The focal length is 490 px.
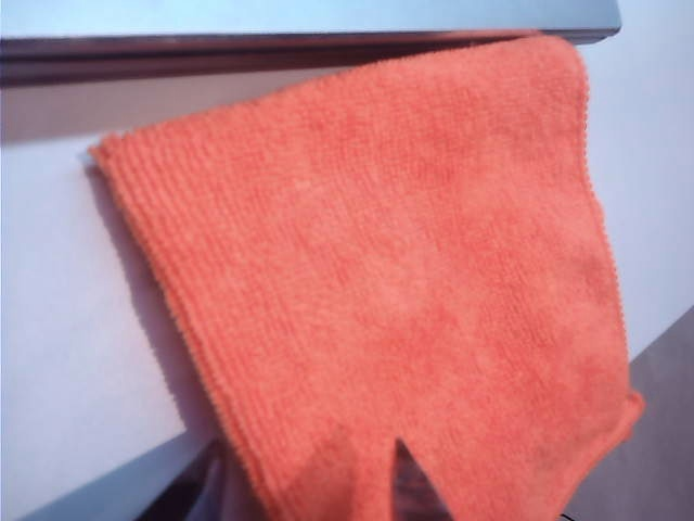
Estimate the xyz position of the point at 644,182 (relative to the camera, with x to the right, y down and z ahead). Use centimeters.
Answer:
(14.5, -4.0, 24.8)

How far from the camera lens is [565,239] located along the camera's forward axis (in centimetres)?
17.6

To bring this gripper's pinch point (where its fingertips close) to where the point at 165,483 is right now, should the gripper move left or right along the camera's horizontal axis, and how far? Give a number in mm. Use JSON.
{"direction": "left", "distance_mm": 32}

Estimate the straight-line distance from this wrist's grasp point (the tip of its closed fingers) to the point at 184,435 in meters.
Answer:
0.033

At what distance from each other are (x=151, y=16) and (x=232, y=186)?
36mm

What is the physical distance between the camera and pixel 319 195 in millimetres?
122

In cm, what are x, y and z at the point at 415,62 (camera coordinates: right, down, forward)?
(1.7, -5.7, 14.2)

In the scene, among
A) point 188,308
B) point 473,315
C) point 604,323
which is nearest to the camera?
point 188,308

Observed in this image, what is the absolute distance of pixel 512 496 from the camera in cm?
14.8

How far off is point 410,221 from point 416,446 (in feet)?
0.202

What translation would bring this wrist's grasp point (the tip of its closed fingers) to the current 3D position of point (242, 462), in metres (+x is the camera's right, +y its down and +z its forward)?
(-0.017, 0.009, 0.021)

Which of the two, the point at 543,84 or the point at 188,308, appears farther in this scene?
the point at 543,84

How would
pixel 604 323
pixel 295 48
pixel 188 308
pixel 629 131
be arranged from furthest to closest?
pixel 629 131 → pixel 604 323 → pixel 295 48 → pixel 188 308

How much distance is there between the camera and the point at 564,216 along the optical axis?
0.177 m

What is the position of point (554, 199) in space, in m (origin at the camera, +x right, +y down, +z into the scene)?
(0.070, -0.022, 0.175)

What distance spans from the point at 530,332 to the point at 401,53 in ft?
0.324

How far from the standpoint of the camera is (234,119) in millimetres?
113

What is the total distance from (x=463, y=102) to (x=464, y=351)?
0.245ft

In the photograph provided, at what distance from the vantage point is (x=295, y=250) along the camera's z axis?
0.385ft

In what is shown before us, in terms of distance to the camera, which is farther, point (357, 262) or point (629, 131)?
point (629, 131)

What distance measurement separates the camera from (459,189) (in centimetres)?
15.4

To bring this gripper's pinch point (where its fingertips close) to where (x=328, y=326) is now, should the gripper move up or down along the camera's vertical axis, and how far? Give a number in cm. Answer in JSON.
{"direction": "up", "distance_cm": 2.2}

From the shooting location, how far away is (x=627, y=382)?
0.618ft

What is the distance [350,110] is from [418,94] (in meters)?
0.023

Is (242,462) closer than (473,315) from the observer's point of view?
Yes

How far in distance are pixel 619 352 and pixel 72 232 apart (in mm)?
183

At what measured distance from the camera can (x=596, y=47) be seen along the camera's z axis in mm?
237
